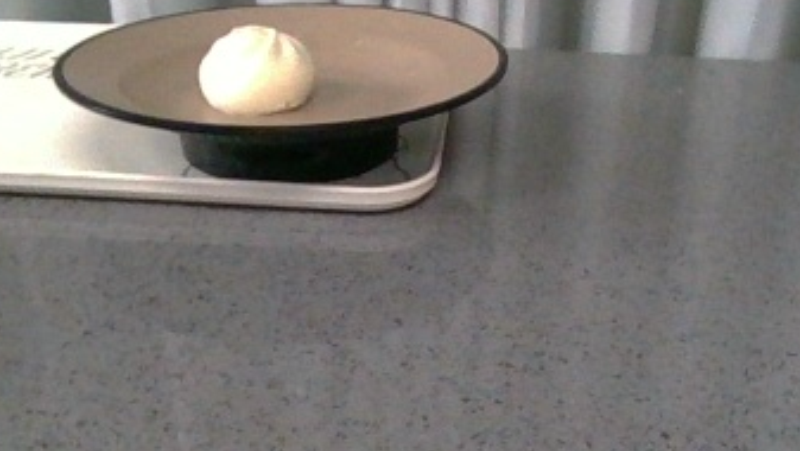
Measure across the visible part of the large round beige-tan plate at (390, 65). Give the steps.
Real span ≈ 22.2 cm
Edge pixels: (53, 72), (502, 72)
Span in the image = 502 − 53 = 449 px
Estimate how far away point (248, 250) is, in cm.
40.9
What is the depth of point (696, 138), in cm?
54.5
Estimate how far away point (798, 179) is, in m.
0.491
